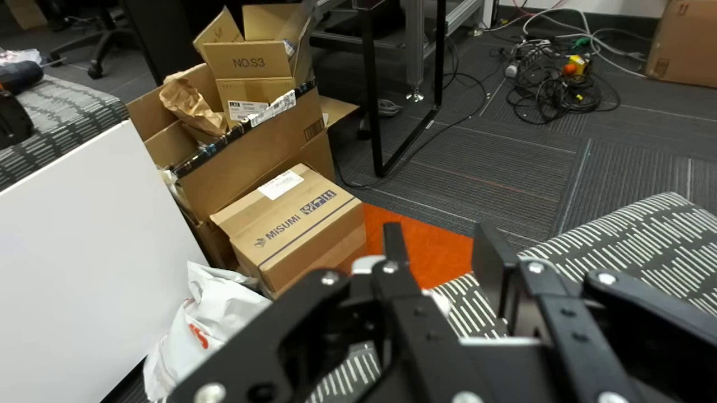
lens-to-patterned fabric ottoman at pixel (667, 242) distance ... 34.3 cm
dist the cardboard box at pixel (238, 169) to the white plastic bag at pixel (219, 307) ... 35.7 cm
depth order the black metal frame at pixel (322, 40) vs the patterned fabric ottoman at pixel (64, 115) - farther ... the black metal frame
